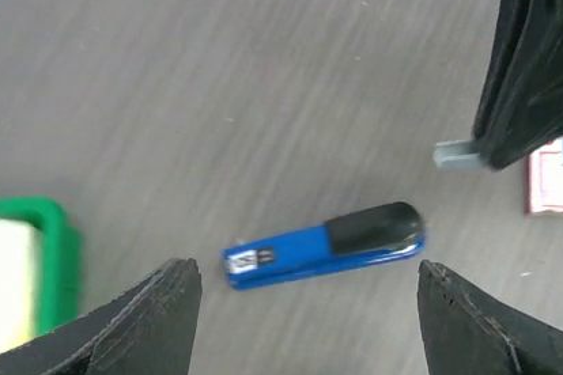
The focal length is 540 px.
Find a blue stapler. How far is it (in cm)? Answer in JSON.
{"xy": [385, 233], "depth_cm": 35.3}
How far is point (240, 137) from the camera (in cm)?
44.1
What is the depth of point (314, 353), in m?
0.397
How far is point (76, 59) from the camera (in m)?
0.472
